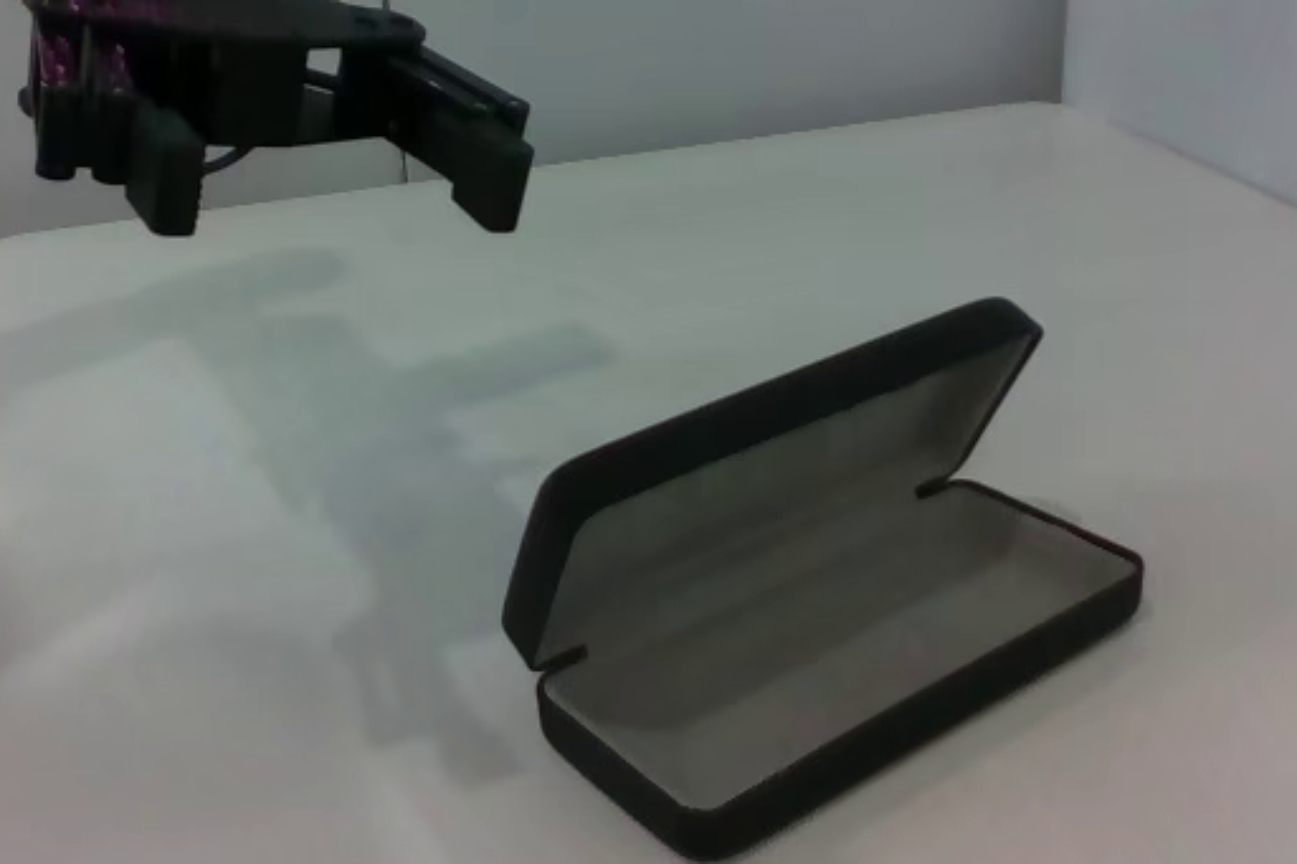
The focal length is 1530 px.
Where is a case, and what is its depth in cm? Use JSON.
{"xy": [829, 624], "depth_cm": 43.3}
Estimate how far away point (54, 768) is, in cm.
39.6
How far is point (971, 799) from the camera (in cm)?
37.4
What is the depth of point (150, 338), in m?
0.65
